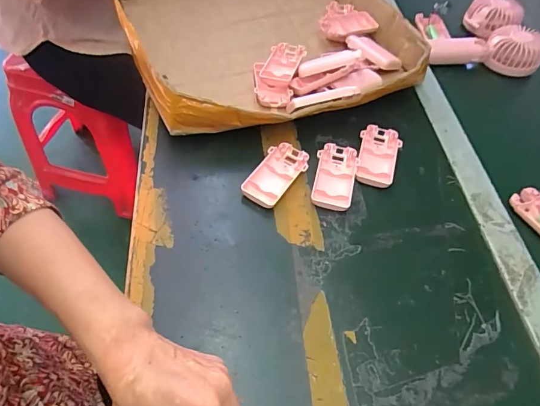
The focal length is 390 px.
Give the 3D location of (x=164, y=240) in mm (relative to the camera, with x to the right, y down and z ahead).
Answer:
(-115, 41, 417)

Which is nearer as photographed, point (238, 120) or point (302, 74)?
point (238, 120)

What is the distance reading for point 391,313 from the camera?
398mm

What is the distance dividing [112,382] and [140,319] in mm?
50

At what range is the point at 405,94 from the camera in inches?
24.22

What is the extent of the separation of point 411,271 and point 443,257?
0.047m

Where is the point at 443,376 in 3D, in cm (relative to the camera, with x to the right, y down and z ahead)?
(15.9, 16.2, 36.8)

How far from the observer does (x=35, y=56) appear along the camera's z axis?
884 mm

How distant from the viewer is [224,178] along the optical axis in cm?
48.3

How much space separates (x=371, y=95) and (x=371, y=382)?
0.367 meters

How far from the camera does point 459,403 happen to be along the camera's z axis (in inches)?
14.00

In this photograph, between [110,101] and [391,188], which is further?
[110,101]

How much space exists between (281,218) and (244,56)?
30.3cm

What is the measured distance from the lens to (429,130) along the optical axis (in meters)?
0.570

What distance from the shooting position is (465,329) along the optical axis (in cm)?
40.1

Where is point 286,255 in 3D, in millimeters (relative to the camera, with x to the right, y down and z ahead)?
(17, 58, 423)

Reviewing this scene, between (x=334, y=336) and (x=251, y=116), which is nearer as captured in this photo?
(x=334, y=336)

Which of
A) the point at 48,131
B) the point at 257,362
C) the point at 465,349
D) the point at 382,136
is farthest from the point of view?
the point at 48,131

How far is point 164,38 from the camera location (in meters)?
0.635

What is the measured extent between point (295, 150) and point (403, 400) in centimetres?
29.9

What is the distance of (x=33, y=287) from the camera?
28.3 centimetres

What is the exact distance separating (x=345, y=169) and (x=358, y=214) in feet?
0.213

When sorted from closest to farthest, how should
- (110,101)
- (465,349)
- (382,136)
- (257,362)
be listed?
(257,362) → (465,349) → (382,136) → (110,101)
